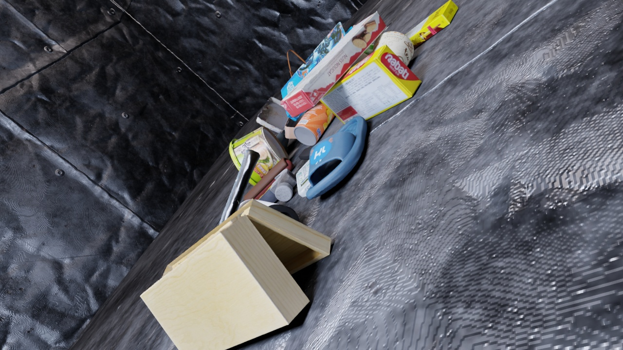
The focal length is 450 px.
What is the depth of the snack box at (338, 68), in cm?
83.9
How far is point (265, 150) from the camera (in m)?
1.075
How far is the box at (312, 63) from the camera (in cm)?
102.6
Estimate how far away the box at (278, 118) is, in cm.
120.3
